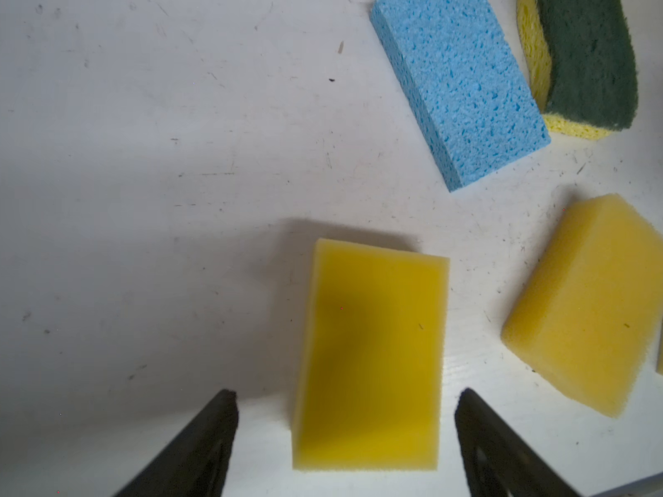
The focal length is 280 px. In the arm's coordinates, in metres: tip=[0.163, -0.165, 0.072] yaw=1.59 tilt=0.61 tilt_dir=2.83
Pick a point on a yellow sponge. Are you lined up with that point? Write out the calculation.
Yellow sponge: pixel (366, 415)
Spot straight below the gripper: (327, 366)
Offset right in the image ≈ 0.018 m
Offset up in the image ≈ -0.021 m
Image right, in the arm's axes = (cos(yaw), sin(yaw)) = (cos(1.59), sin(1.59)) = (-0.019, 1.000)
Image up, in the arm's axes = (-sin(yaw), cos(yaw)) = (-1.000, -0.019)
Move = offset right × image right + offset up × image up = 0.018 × (-0.019, 1.000) + (-0.021) × (-1.000, -0.019) = (0.021, 0.018) m
Goal = tip + move = (0.163, -0.165) + (0.021, 0.018) = (0.184, -0.147) m
Length of the move = √(0.021² + 0.018²) = 0.028 m
Lined up (within 0.02 m)? 0.028 ≥ 0.02, so no
